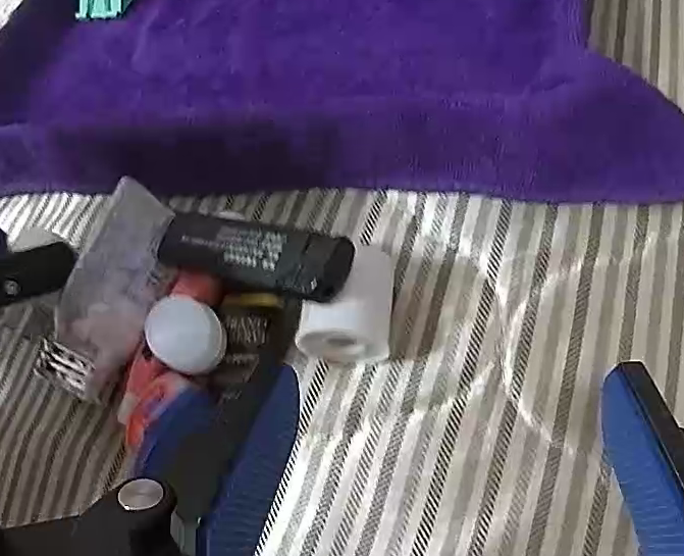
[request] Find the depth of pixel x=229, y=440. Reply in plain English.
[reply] Measured from the camera, pixel x=229, y=440 is 3.7 inches away.
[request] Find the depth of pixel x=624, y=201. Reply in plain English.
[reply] Measured from the camera, pixel x=624, y=201 is 7.9 inches away.
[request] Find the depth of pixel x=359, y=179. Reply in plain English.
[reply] Measured from the camera, pixel x=359, y=179 is 9.1 inches away.
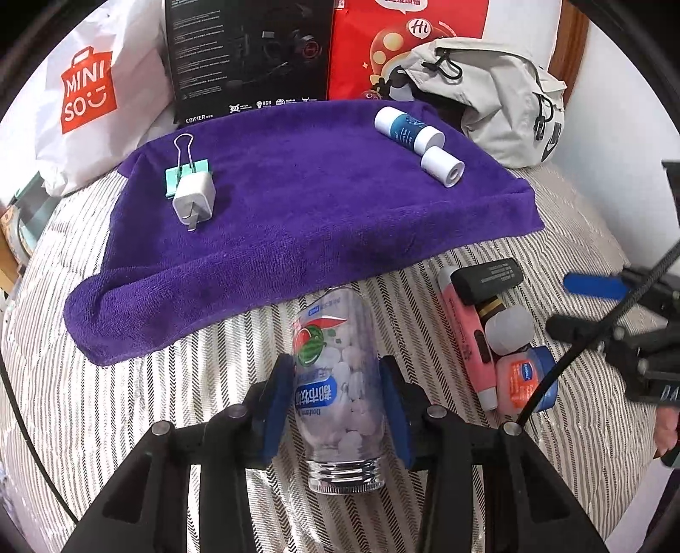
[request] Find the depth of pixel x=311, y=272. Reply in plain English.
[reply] Measured from the camera, pixel x=311, y=272 is 5.2 inches away.
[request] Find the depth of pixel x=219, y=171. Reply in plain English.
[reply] Measured from the camera, pixel x=219, y=171 is 7.9 inches away.
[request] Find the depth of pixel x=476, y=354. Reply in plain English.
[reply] Measured from the camera, pixel x=476, y=354 is 4.7 inches away.
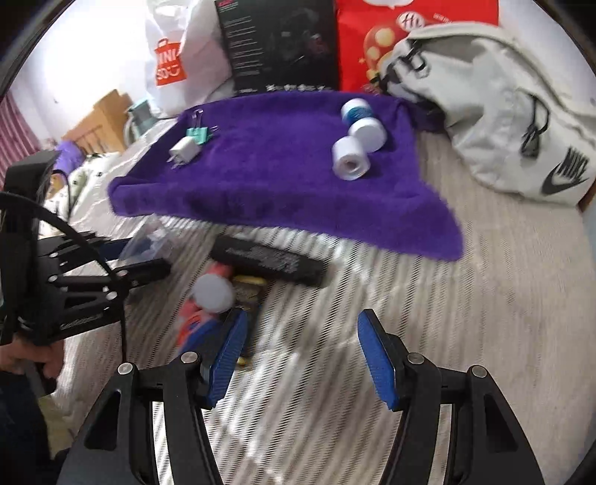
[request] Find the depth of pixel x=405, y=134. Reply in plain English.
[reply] Measured from the camera, pixel x=405, y=134 is 7.5 inches away.
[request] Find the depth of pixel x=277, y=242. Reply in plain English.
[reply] Measured from the camera, pixel x=277, y=242 is 7.1 inches away.
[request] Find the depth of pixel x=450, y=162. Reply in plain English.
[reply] Measured from the camera, pixel x=450, y=162 is 8.4 inches away.
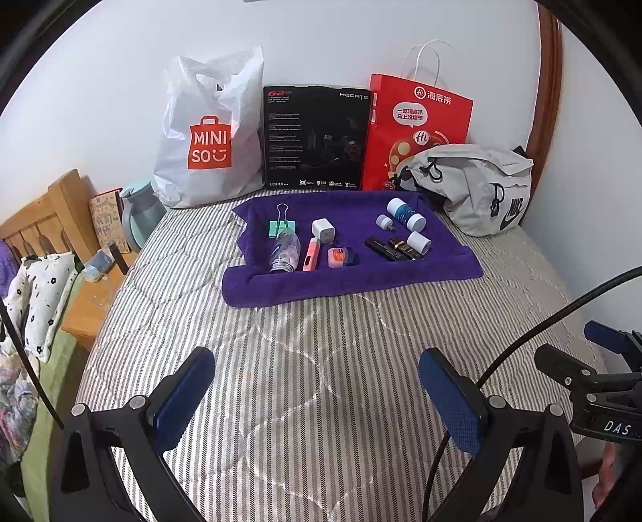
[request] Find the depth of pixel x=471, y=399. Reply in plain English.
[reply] Measured from the camera, pixel x=471, y=399 is 2.6 inches away.
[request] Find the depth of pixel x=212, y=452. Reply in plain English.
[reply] Measured from the camera, pixel x=212, y=452 is 6.9 inches away.
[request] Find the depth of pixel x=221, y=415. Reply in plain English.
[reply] Measured from the camera, pixel x=221, y=415 is 8.0 inches away.
